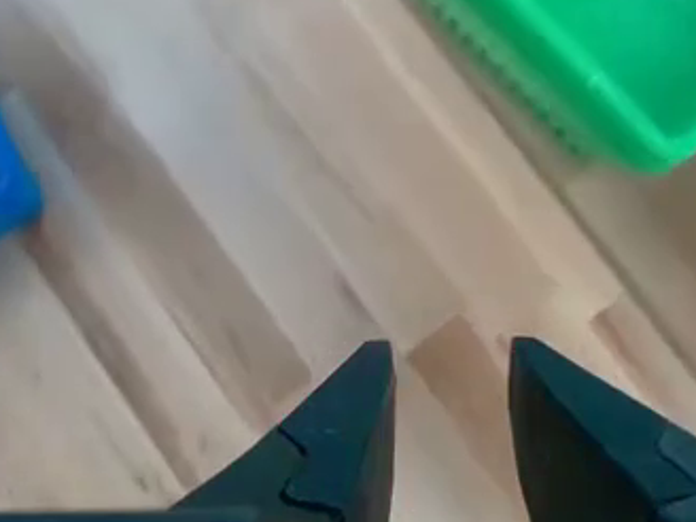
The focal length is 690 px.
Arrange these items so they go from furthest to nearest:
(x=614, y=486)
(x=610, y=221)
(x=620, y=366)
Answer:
1. (x=620, y=366)
2. (x=610, y=221)
3. (x=614, y=486)

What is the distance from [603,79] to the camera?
0.531 feet

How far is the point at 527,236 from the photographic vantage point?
0.37m

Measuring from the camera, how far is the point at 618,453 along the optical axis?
67mm

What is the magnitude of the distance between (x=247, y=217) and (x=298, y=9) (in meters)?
0.12

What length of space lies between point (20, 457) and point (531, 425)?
34.6 centimetres

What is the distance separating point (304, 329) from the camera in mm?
371

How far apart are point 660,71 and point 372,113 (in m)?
0.19

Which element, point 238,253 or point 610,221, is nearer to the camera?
point 610,221

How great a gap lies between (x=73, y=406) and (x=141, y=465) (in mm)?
48

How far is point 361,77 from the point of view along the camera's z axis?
0.39m

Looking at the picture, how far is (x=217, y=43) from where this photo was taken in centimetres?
39.2

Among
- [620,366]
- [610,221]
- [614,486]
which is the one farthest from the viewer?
[620,366]

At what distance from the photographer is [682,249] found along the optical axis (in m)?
0.22

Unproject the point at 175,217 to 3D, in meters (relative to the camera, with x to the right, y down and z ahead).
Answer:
(-0.093, -0.024, 0.380)

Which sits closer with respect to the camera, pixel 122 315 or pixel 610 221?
pixel 610 221

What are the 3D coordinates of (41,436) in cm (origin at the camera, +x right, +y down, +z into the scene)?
(-15.9, 9.1, 36.8)

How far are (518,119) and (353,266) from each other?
6.35 inches

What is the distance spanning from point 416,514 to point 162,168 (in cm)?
23.1

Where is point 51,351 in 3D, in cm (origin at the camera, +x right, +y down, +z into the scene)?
(-15.6, 4.8, 37.3)

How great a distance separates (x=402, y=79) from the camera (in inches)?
15.22

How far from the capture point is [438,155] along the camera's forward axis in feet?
1.25

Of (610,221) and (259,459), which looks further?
(610,221)
